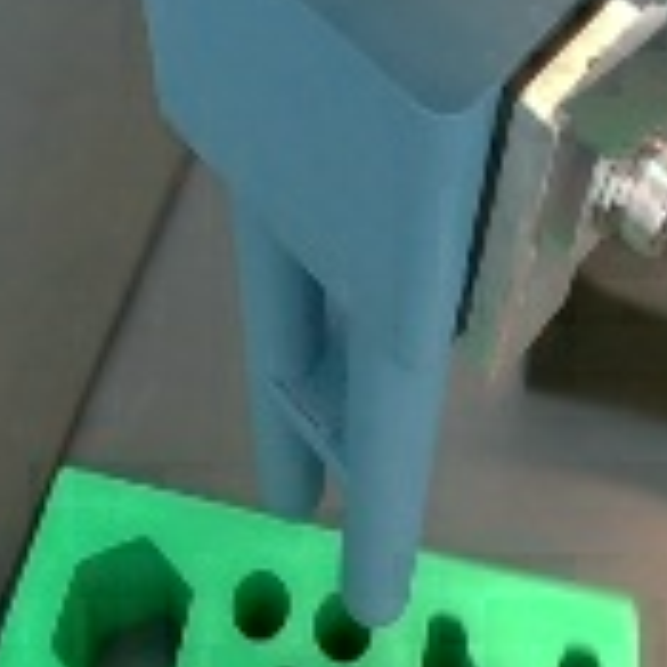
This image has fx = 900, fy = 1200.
**please estimate depth for the spot at (65, 71)
In mm, please. Leave out the unit.**
467

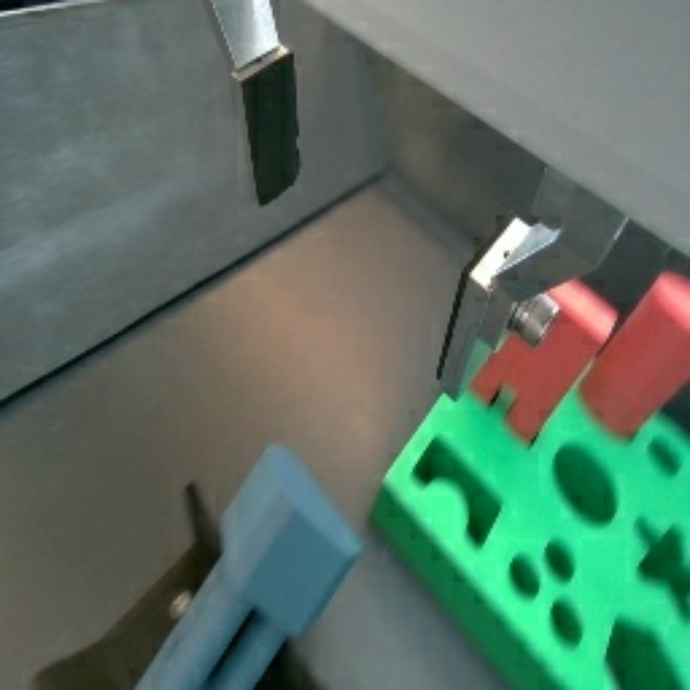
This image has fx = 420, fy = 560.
**please estimate depth for the spot at (130, 230)
In mm, please. Leave out the unit.**
386

